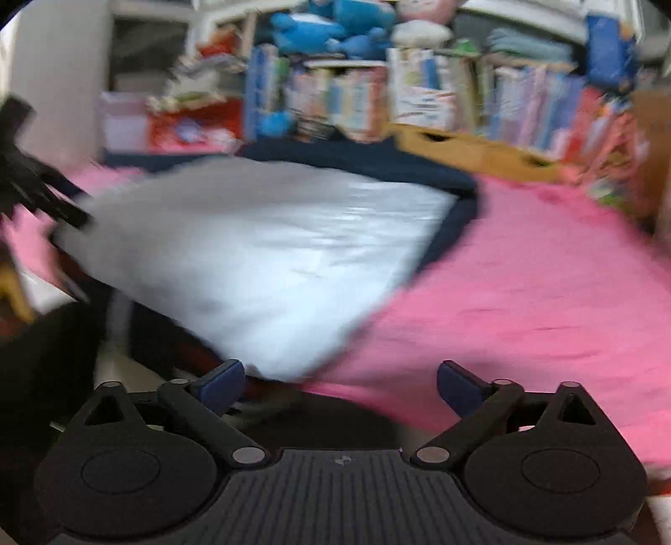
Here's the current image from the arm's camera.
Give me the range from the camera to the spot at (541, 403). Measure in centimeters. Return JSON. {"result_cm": 7.6}
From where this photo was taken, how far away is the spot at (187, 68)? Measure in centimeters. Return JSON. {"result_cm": 64.2}
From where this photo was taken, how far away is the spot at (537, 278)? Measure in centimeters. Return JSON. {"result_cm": 20.3}
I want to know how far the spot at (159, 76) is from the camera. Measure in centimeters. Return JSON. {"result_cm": 72.7}
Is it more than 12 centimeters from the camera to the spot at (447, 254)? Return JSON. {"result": true}
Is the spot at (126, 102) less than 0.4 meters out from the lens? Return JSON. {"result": false}
